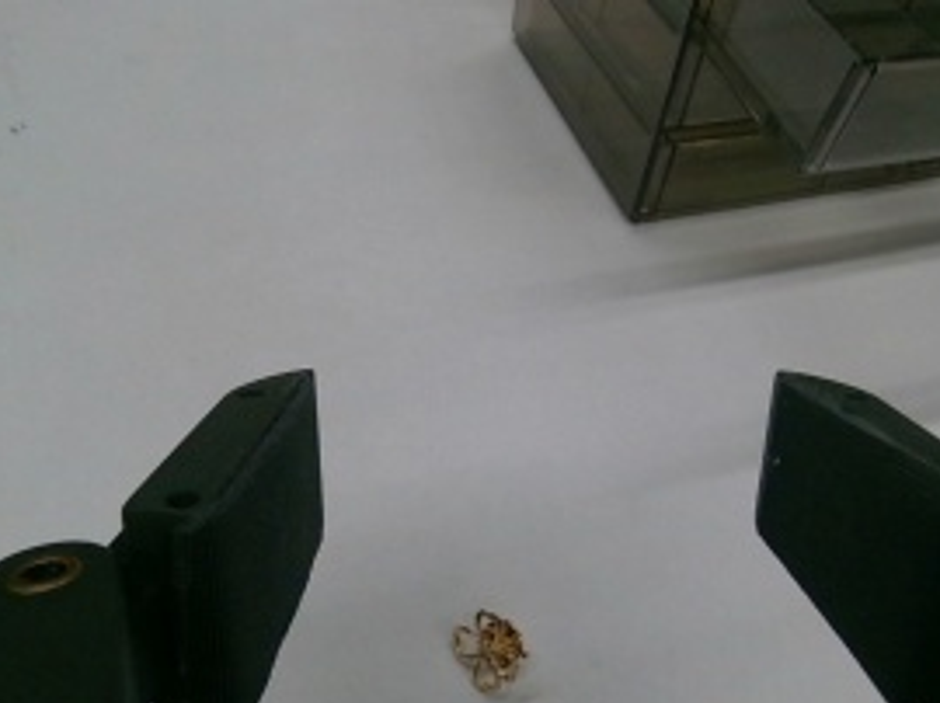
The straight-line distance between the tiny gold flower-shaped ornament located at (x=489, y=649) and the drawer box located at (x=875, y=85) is 15.6cm.
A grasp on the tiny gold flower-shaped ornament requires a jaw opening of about 1.5cm.
